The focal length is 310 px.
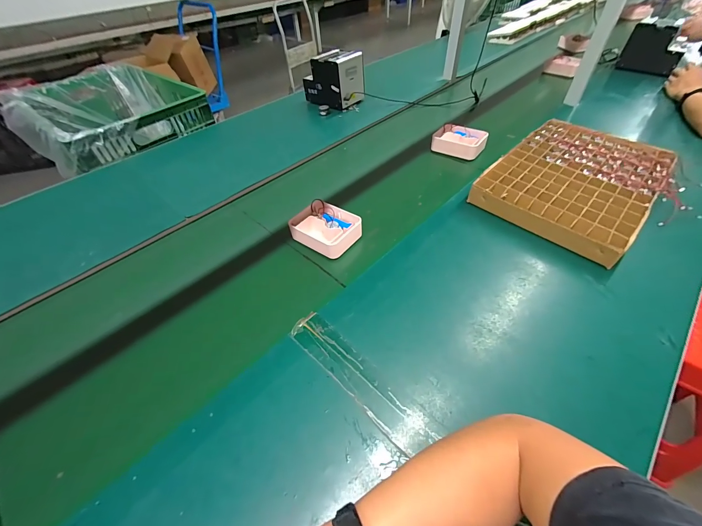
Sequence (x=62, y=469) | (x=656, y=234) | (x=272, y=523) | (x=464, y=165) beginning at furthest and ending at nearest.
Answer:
(x=464, y=165) → (x=656, y=234) → (x=62, y=469) → (x=272, y=523)

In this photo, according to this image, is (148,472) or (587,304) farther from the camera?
(587,304)

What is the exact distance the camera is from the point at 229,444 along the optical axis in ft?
1.23

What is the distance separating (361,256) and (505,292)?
0.858 feet

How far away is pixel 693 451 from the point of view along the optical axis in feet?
2.47

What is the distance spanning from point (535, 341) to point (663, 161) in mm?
568

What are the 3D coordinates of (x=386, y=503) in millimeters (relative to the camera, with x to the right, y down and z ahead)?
(35, 233, 295)

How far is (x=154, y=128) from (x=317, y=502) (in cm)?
148.6

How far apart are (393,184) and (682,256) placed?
55.9cm

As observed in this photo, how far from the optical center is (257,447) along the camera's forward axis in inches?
14.77

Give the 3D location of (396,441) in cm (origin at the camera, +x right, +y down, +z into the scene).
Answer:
(5.6, 22.2, 37.8)

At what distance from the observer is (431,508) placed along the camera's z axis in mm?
281

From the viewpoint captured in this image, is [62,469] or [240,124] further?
[240,124]

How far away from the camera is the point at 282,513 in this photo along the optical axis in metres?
0.34

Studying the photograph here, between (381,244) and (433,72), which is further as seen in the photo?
(433,72)

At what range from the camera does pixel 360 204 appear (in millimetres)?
695

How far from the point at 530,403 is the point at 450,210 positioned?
0.40m

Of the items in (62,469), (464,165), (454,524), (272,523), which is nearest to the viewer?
(454,524)

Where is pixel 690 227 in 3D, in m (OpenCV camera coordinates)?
(0.648, -0.068, 0.583)

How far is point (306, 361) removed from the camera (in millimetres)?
445

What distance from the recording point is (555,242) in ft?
1.89

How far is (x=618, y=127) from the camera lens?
3.080 ft

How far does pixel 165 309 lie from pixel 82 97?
1307 millimetres
